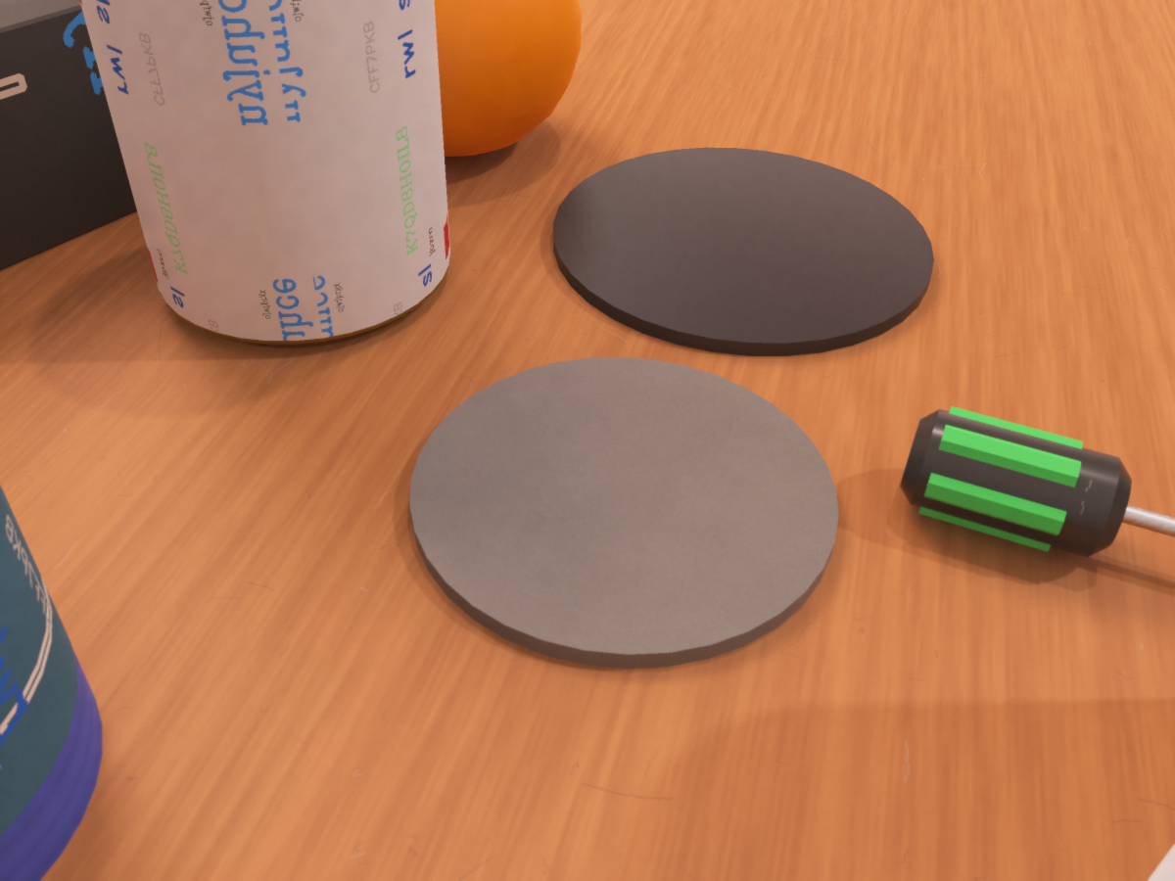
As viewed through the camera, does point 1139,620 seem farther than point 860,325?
No

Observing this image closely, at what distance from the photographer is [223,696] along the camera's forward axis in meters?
0.19

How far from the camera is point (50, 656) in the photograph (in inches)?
6.20

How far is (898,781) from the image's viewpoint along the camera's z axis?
0.18 meters

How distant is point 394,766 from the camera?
177 mm

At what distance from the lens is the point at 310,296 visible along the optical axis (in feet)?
0.81

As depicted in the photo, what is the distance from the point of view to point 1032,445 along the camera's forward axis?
0.21 m

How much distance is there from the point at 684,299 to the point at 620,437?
5.7 centimetres

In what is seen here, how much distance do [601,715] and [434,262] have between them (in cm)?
13.0

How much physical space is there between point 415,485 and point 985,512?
0.11 metres

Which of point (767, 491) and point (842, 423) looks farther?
point (842, 423)

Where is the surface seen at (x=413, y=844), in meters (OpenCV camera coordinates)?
(-0.027, 0.062, 0.167)

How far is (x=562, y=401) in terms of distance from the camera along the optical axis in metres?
0.24

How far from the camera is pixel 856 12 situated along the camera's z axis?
44.5 cm

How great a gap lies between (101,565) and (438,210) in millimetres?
113

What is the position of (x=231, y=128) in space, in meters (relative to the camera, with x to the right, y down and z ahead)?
(-0.072, -0.063, 0.221)

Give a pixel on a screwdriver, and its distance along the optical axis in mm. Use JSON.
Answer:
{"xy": [1020, 484], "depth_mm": 206}

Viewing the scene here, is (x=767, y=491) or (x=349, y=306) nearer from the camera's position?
(x=767, y=491)
